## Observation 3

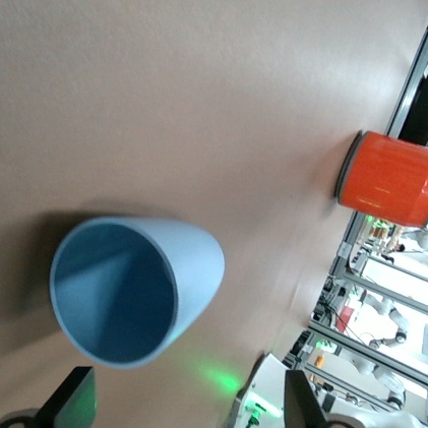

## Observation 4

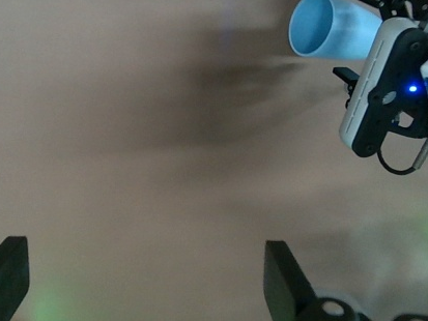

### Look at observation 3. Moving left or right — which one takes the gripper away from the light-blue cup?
Right

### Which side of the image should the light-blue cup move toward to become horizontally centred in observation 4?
Left

